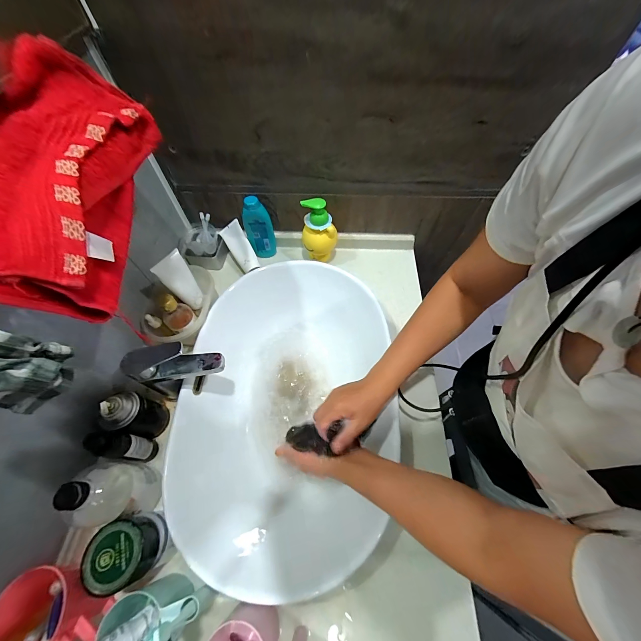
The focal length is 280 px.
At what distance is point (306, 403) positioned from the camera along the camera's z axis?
1.979ft

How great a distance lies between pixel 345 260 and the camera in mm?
746

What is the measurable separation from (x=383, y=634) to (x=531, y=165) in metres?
0.594

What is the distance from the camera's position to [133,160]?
339mm

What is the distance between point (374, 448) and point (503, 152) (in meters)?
0.611

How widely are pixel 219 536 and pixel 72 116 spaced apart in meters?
0.586

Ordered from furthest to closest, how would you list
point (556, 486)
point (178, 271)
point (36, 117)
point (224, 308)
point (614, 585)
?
1. point (224, 308)
2. point (178, 271)
3. point (36, 117)
4. point (556, 486)
5. point (614, 585)

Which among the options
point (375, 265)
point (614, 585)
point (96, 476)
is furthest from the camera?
point (375, 265)

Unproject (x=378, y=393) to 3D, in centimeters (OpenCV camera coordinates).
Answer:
(8.7, 10.9, 41.3)

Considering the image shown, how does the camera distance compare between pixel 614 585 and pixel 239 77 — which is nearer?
pixel 614 585

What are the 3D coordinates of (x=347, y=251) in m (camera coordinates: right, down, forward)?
(0.074, -0.189, 0.754)

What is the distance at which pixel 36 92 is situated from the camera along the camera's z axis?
0.993 feet

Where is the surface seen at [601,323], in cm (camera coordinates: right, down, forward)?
(20.7, 0.2, 20.3)

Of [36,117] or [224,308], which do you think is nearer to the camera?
[36,117]

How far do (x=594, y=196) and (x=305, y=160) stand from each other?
0.489 m

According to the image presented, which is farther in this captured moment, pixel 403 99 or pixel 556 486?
pixel 403 99

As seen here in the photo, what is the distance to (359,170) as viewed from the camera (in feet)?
1.898

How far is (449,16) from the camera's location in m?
0.376

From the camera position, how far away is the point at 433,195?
614 mm

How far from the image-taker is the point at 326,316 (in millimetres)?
683

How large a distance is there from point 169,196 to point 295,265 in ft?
1.053

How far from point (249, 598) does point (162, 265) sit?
1.708ft

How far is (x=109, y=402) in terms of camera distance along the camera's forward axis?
42.3 cm
